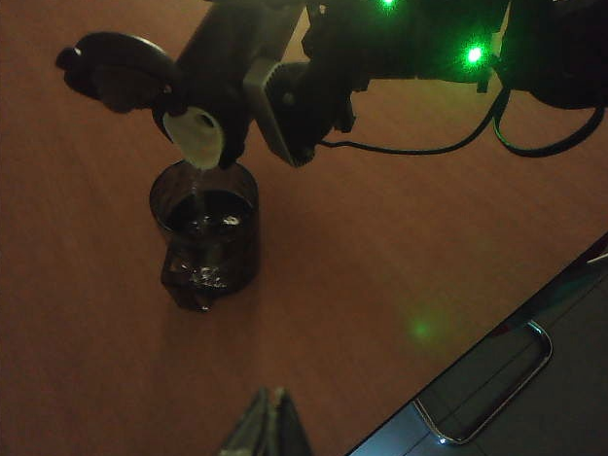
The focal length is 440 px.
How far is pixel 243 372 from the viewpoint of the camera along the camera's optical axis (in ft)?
1.144

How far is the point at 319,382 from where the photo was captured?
34.6 centimetres

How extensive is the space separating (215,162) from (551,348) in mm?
1203

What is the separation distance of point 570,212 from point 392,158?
189 millimetres

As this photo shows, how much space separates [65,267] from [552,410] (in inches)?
46.69

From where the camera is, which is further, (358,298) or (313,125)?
(358,298)

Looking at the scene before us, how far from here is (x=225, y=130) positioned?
282 mm

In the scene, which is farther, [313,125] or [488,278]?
[488,278]

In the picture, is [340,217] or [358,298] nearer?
[358,298]

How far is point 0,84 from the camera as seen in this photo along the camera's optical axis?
0.531 metres

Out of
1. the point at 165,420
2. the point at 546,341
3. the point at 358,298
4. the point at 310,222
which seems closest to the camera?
the point at 165,420

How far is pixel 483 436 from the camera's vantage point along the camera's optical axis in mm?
1074

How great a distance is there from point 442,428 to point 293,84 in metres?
1.047

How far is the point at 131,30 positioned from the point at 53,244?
13.26 inches

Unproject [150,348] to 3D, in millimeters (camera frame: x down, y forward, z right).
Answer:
(97, 357, -123)

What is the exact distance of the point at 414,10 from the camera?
250mm

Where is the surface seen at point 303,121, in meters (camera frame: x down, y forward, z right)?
(-0.071, 0.291, -0.001)

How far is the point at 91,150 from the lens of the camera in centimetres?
47.6

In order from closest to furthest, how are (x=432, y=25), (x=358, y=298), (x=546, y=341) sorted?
1. (x=432, y=25)
2. (x=358, y=298)
3. (x=546, y=341)

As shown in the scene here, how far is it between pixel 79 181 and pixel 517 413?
3.703 ft

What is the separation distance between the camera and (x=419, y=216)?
1.445 feet

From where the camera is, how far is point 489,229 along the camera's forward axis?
0.433m

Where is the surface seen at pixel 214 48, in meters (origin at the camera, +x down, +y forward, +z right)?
(-0.110, 0.272, -0.054)
